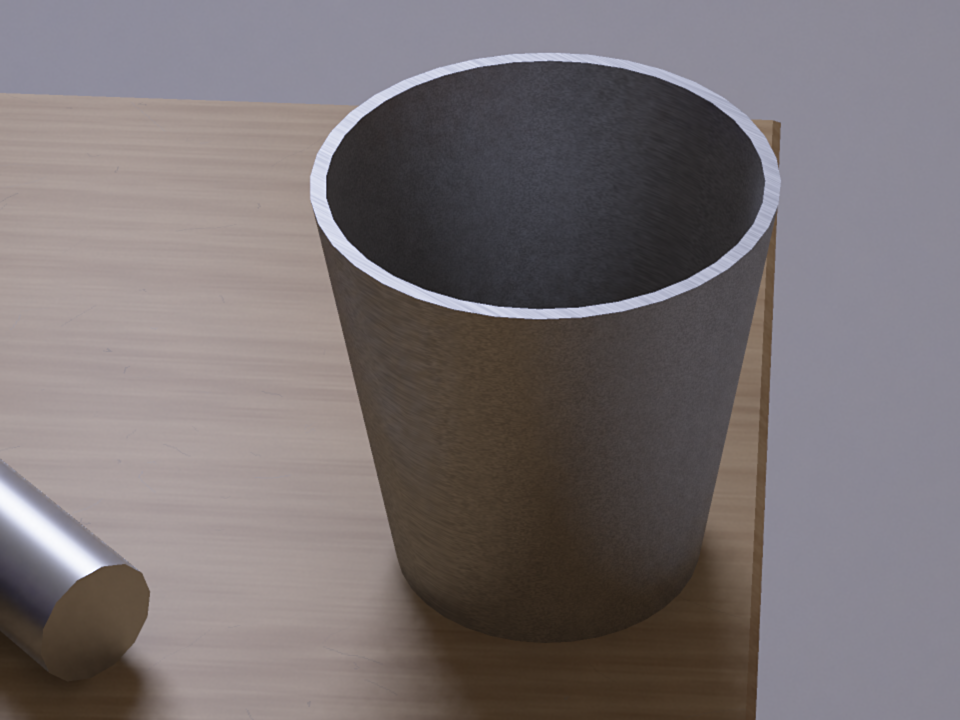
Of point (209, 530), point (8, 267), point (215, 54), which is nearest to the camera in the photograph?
point (209, 530)

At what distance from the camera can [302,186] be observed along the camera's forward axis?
2.776ft

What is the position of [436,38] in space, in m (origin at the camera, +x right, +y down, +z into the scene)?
(-0.032, -0.237, 2.596)

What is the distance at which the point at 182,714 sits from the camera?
699mm

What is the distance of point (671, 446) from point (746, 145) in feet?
0.204

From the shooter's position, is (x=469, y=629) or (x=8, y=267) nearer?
(x=469, y=629)

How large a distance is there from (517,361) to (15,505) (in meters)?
0.118

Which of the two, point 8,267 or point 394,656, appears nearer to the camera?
point 394,656

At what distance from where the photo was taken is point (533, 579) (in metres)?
0.700

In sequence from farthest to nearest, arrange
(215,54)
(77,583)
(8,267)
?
(215,54) > (8,267) > (77,583)

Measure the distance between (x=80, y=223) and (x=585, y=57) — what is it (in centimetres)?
16.8

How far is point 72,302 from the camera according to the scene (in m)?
0.810

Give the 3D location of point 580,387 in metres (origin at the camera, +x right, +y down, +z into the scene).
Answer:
(0.019, 0.005, 0.661)

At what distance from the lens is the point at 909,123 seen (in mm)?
2494

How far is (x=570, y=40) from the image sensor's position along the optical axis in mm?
2590

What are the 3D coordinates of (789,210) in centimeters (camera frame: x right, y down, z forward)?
(21.2, -10.2, 241.2)

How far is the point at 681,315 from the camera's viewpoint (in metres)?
0.658

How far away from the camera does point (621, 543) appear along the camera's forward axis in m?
0.697

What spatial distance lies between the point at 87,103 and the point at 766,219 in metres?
0.259

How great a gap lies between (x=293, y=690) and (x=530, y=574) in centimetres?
5.3

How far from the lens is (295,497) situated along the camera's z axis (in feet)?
2.469

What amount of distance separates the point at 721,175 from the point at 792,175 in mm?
1749
